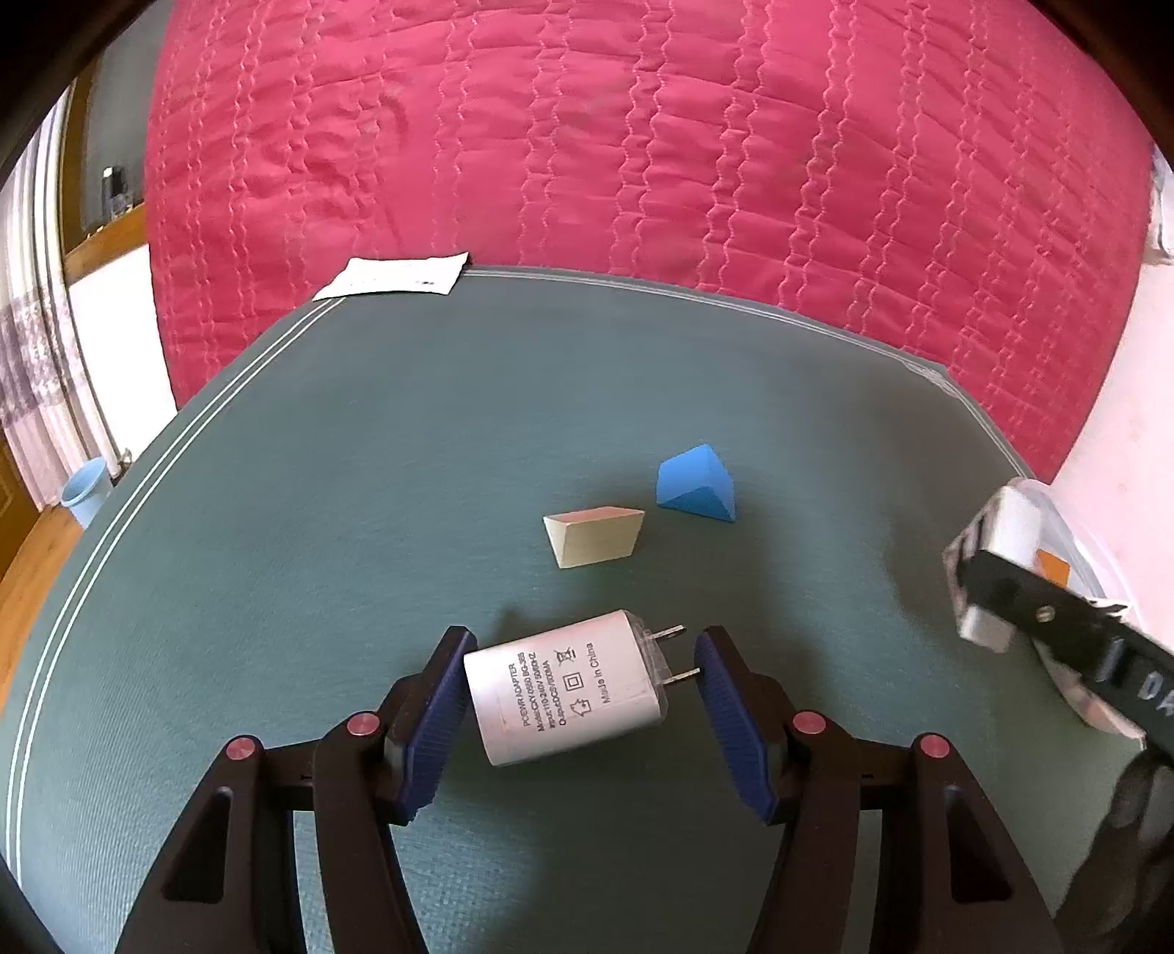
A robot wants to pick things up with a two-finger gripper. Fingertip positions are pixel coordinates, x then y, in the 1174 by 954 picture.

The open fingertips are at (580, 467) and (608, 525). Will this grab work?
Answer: No

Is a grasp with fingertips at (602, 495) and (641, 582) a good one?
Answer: Yes

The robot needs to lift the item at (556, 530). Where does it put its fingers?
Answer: [[578, 507], [607, 577]]

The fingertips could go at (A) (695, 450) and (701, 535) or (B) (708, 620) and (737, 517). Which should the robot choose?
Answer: A

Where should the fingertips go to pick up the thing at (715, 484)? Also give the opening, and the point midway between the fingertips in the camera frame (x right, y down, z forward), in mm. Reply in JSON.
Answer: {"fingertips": [[692, 439], [702, 552]], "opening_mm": 78, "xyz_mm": [50, -13, 210]}

